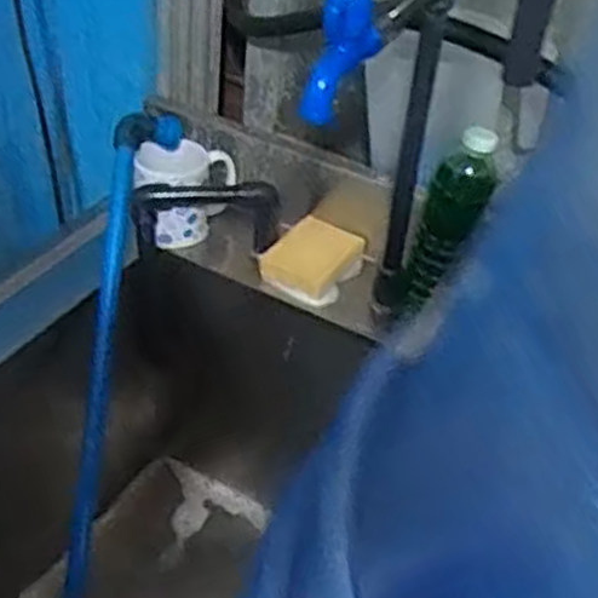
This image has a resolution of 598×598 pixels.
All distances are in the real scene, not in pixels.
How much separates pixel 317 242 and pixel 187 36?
1.057ft

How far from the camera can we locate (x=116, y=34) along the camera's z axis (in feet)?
3.389

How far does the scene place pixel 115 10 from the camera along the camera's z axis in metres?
1.008

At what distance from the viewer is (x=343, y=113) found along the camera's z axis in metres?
1.036

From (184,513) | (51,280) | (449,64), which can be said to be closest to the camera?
(449,64)

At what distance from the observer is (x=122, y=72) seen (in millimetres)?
1072

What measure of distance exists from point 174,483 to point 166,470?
0.020 metres

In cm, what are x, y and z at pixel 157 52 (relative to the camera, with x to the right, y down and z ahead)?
(-17.2, -30.0, 106.3)

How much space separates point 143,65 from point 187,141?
0.190m

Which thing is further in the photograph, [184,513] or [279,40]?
[184,513]

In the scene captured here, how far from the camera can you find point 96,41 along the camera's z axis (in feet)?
3.398

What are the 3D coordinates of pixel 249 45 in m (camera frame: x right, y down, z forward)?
(-0.057, -0.297, 1.019)

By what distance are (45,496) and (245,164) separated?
466mm

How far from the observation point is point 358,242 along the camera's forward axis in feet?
3.079

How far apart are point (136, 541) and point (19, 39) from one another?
23.88 inches

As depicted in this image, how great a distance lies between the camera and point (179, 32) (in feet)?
3.419

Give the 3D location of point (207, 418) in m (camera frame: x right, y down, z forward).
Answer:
(-0.116, 0.151, 1.128)

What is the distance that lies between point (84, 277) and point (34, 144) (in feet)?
1.014

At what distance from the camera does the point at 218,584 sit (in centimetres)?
103.1

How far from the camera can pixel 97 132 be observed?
3.669 ft

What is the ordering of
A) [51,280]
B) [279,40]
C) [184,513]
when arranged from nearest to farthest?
1. [51,280]
2. [279,40]
3. [184,513]

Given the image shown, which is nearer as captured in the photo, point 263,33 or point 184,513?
point 263,33

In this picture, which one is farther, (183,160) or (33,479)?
(33,479)
